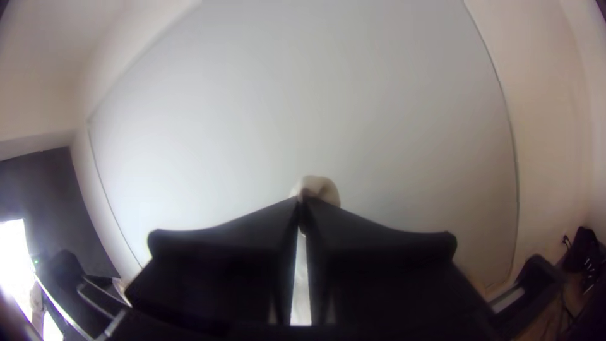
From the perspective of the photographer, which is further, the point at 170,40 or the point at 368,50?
the point at 170,40

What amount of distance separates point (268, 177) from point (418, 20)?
2.070 feet

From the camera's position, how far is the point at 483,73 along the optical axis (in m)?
0.465

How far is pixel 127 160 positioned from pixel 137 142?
0.423 ft

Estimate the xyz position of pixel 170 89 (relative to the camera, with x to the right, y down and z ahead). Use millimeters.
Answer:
(-458, -191, 626)

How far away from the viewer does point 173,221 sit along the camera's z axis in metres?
0.710

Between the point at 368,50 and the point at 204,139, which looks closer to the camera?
the point at 368,50

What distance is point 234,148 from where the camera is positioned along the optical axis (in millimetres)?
615

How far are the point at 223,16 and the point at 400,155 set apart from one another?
67.1 cm

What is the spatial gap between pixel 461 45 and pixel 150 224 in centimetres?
135.8

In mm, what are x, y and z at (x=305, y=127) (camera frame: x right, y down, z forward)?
(6, -45, 574)

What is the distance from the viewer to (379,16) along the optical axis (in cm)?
49.7

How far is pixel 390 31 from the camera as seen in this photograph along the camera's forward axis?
500 millimetres

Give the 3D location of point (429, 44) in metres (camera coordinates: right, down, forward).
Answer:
(0.353, -0.282, 0.486)

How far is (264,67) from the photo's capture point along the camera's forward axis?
1.862ft

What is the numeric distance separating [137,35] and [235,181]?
2.499ft

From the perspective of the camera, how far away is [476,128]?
19.47 inches

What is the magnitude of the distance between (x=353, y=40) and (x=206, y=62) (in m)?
0.440

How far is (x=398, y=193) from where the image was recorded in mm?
559

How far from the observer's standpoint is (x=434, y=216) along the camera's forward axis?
0.549 meters

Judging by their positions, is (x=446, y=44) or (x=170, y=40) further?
(x=170, y=40)
